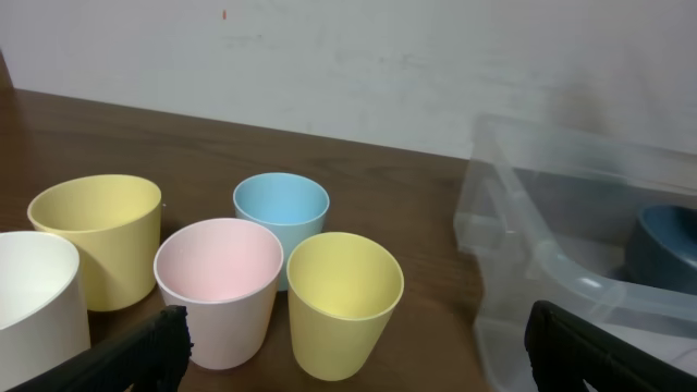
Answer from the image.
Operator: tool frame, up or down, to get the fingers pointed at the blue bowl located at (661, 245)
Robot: down
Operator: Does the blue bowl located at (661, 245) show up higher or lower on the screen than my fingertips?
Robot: higher
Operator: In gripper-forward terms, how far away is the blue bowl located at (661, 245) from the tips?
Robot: 21.3 centimeters
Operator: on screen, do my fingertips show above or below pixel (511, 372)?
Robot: above
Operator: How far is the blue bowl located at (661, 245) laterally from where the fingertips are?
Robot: right 30.1 centimeters
